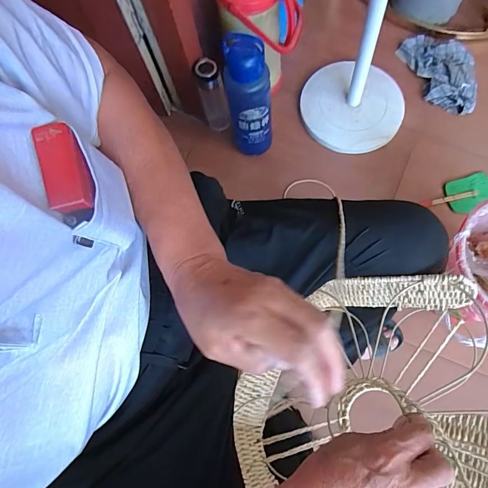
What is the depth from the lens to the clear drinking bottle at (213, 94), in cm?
93.2
